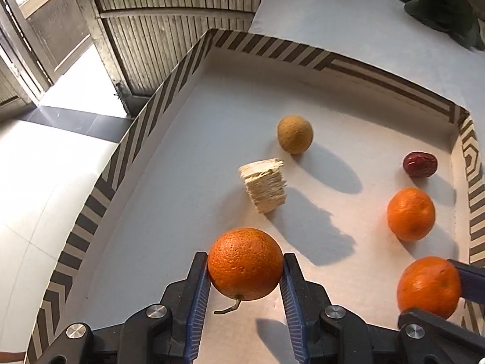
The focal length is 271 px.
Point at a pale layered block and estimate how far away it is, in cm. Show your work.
Position in the image: (263, 184)
Edges: (259, 160), (272, 211)
Size in pixels = √((272 − 259)² + (211 − 160)²) = 53 px
Actual size ≈ 2.8 cm
Depth = focal length × actual size ÷ size in pixels = 271 × 2.8 ÷ 53 = 14.3 cm
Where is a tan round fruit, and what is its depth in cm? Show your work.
Position in the image: (294, 133)
Edges: (277, 123), (310, 145)
Size in pixels = √((310 − 277)² + (145 − 123)²) = 40 px
Actual size ≈ 2.4 cm
Depth = focal length × actual size ÷ size in pixels = 271 × 2.4 ÷ 40 = 16.3 cm
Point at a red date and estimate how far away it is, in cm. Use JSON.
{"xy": [419, 164], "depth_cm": 15.4}
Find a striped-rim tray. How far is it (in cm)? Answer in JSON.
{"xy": [142, 121], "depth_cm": 14.8}
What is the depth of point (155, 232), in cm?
15.2
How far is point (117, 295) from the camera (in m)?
0.136
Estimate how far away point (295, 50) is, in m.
0.179
